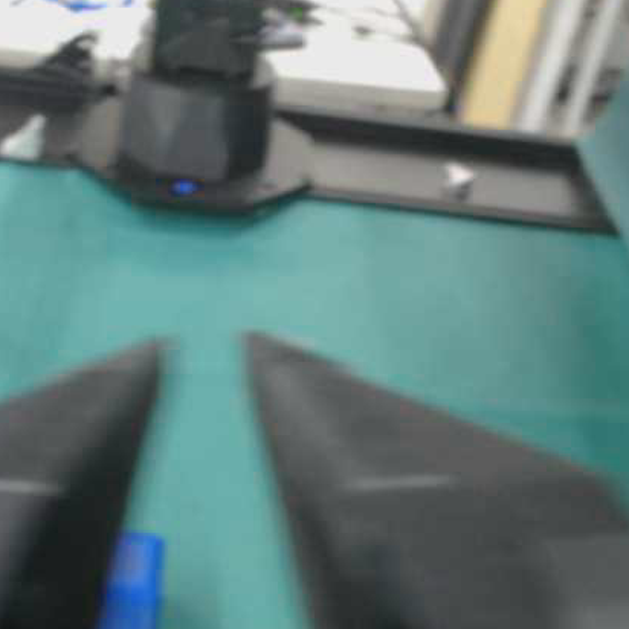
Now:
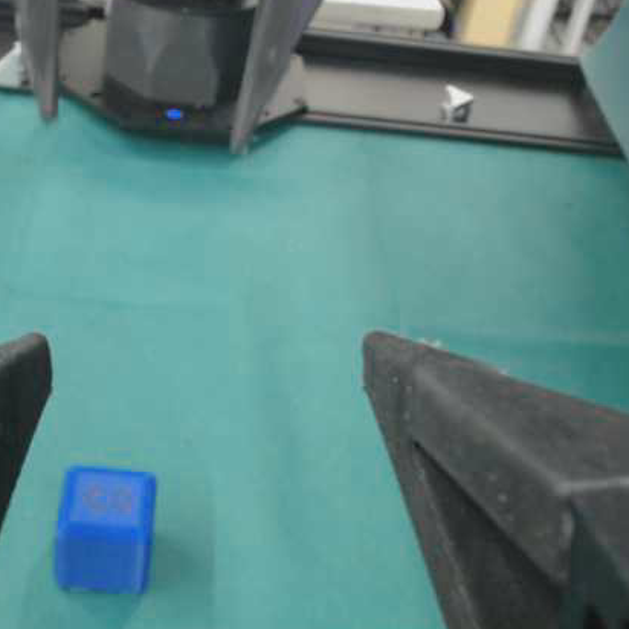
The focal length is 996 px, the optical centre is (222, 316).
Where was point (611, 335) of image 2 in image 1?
[609, 408]
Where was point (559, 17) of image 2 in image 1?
[559, 98]
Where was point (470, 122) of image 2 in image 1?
[472, 200]
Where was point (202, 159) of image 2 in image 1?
[212, 232]
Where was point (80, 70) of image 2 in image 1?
[94, 145]
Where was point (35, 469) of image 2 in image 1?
hidden
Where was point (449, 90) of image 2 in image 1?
[451, 169]
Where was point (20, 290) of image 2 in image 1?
[35, 356]
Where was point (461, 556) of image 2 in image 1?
on the gripper
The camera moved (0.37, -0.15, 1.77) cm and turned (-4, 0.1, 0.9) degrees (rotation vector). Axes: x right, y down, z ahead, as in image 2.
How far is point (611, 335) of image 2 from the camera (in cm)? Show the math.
Same point in image 1: (609, 408)
Lens distortion: small
With the camera's turn undone = (609, 408) rotated by (4, -0.1, -0.9) degrees = (606, 332)
Disparity in x = 606 − 611 = -5 px, too small to triangulate
Depth by eye ≈ 61.1 cm
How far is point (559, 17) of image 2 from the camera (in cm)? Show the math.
Same point in image 1: (559, 98)
Lens distortion: small
With the camera's turn undone = (559, 98) rotated by (4, -0.1, -0.9) degrees = (559, 19)
Disparity in y = 19 − 17 = 2 px, too small to triangulate
Depth by eye ≈ 200.0 cm
